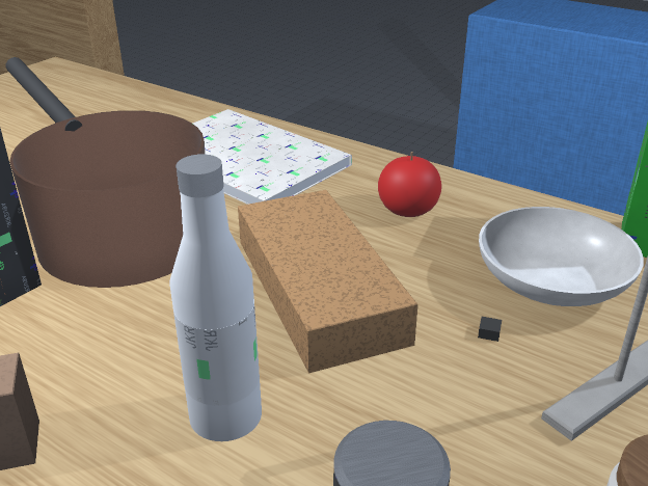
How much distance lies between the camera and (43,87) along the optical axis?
88.3 cm

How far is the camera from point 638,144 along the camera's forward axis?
1599 millimetres

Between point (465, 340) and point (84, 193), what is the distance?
38.7 centimetres

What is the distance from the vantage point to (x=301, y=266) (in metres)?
0.700

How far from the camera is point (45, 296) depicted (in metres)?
0.743

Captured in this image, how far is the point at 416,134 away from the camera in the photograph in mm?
2801

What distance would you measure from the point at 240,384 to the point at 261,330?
143 millimetres

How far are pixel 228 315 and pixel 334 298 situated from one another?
160mm

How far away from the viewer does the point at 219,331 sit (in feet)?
1.708

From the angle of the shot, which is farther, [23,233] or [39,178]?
[39,178]

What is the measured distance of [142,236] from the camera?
733mm

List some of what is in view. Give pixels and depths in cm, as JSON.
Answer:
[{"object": "block", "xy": [489, 328], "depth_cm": 67.9}, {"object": "book", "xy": [266, 158], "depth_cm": 97.4}]

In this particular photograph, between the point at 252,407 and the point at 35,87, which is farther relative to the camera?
the point at 35,87

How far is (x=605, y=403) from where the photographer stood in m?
0.597

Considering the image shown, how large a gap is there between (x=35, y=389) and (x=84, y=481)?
0.119 metres

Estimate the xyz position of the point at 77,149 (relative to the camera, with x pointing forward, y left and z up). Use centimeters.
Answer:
(85.7, 29.1, 11.1)

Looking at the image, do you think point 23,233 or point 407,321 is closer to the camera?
point 407,321

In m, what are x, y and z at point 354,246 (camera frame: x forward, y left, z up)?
(0.729, -0.031, -0.004)
